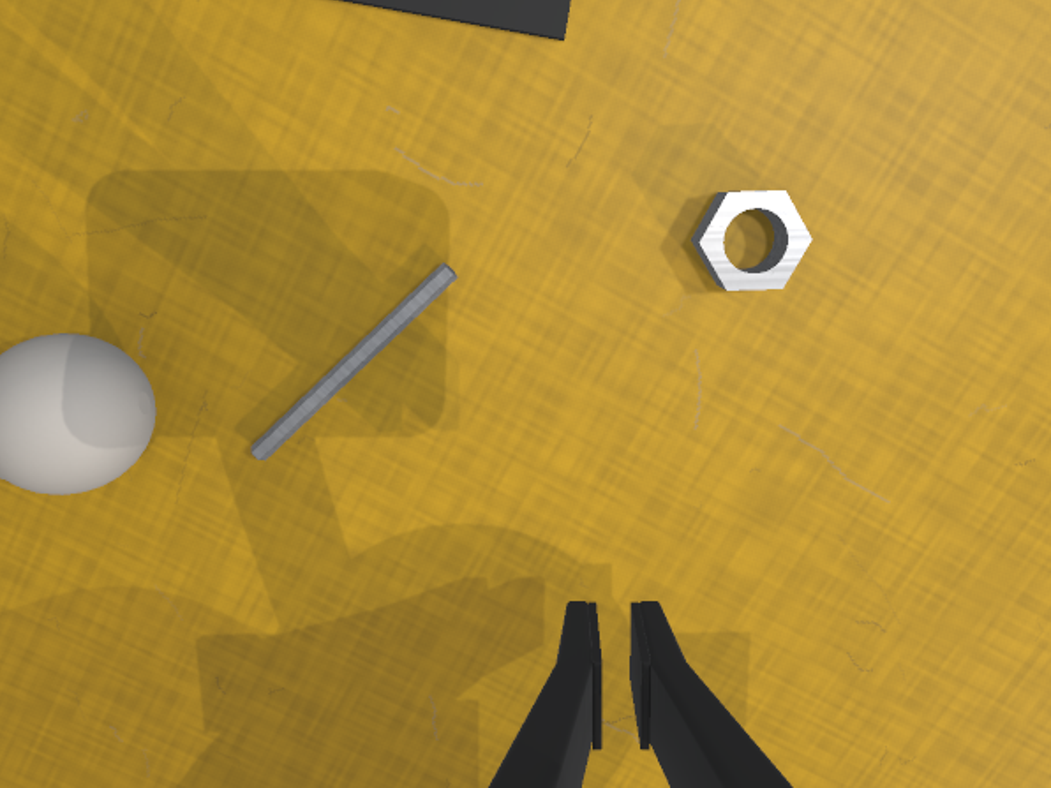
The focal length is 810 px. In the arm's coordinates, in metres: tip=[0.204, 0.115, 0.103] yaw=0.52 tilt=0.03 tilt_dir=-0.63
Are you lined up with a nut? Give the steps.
Nut: pixel (780, 252)
Spot straight below the gripper: (602, 564)
Error right in the image ≈ 0.035 m
Error up in the image ≈ 0.071 m
Image right, in the arm's axes = (cos(yaw), sin(yaw)) = (cos(0.52), sin(0.52)) = (0.868, 0.497)
Image up, in the arm's axes = (-sin(yaw), cos(yaw)) = (-0.497, 0.868)
Move = error right × image right + error up × image up = 0.035 × (0.868, 0.497) + 0.071 × (-0.497, 0.868) = (-0.005, 0.079) m
Goal = tip + move = (0.204, 0.115) + (-0.005, 0.079) = (0.199, 0.194) m
Distance to move = √((-0.005)² + 0.079²) = 0.079 m
Lined up (within 0.02 m)? 0.079 ≥ 0.02, so no
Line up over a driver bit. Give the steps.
Driver bit: pixel (353, 362)
Spot straight below the gripper: (602, 564)
Error right in the image ≈ -0.053 m
Error up in the image ≈ 0.049 m
Image right, in the arm's axes = (cos(yaw), sin(yaw)) = (cos(0.52), sin(0.52)) = (0.868, 0.497)
Image up, in the arm's axes = (-sin(yaw), cos(yaw)) = (-0.497, 0.868)
Move = error right × image right + error up × image up = -0.053 × (0.868, 0.497) + 0.049 × (-0.497, 0.868) = (-0.070, 0.016) m
Goal = tip + move = (0.204, 0.115) + (-0.070, 0.016) = (0.134, 0.131) m
Distance to move = √((-0.070)² + 0.016²) = 0.072 m
Lined up before the move (within 0.02 m)? 0.072 ≥ 0.02, so no
